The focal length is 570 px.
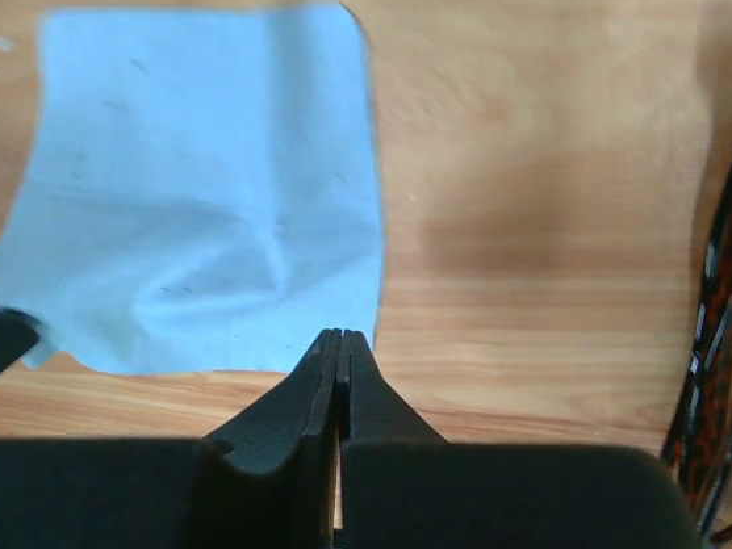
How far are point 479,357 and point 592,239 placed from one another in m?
0.054

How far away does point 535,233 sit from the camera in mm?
168

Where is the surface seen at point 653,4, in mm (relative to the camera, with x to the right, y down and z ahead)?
(70, -66, 137)

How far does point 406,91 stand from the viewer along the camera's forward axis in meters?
0.166

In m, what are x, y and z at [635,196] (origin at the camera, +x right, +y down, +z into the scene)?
(0.074, -0.021, 0.155)

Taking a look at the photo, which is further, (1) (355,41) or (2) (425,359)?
(2) (425,359)

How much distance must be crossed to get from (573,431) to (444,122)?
11.0 centimetres

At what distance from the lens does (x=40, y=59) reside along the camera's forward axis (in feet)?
0.682

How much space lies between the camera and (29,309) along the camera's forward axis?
0.192 metres

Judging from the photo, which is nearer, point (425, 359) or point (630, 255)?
point (630, 255)

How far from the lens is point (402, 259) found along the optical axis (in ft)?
0.612

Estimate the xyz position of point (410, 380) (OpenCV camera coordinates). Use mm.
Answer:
(16, 38, 204)

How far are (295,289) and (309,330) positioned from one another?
0.057ft

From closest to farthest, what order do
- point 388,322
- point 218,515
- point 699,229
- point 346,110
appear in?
point 218,515 → point 699,229 → point 346,110 → point 388,322

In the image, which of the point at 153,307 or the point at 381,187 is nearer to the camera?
the point at 381,187

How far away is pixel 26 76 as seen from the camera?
213 millimetres

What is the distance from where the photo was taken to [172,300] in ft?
0.692

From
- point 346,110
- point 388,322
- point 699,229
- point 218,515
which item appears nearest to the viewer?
point 218,515

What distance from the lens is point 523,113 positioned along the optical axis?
0.157 metres

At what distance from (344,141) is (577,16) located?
0.242 ft

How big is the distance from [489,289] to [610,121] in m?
0.060

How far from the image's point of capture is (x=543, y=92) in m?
0.153

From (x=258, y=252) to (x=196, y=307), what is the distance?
3.4 centimetres
